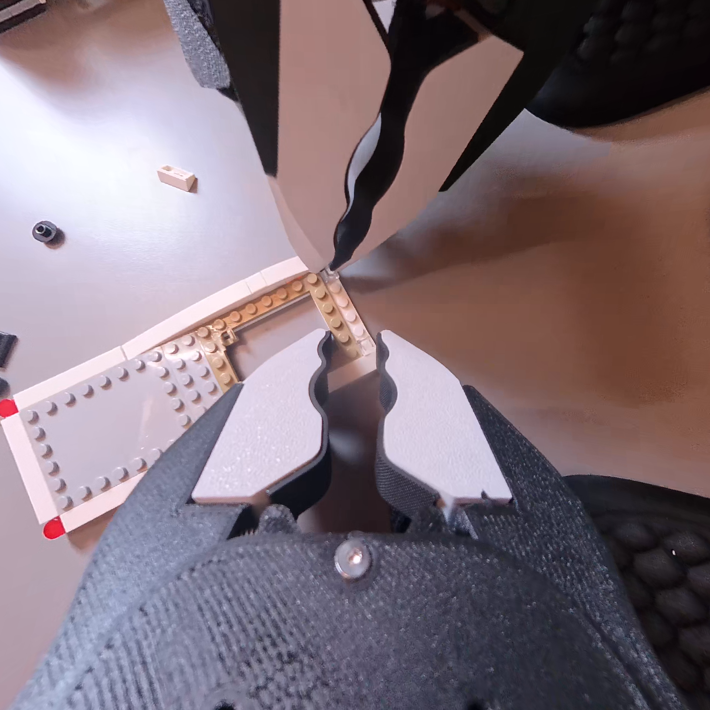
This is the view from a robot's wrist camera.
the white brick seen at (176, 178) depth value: 15.0 cm
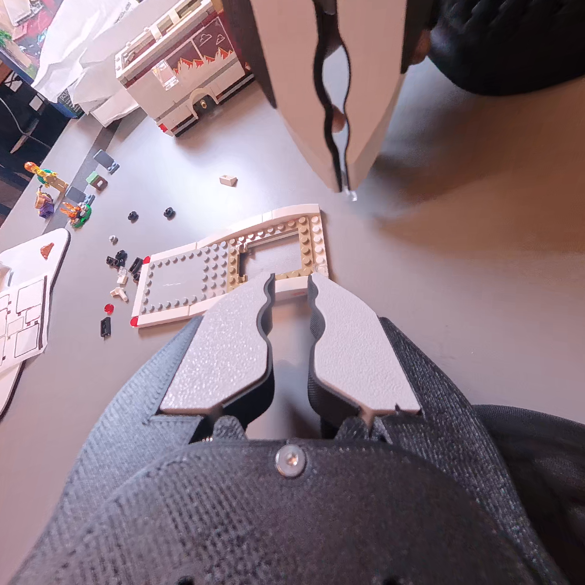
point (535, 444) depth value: 8.4 cm
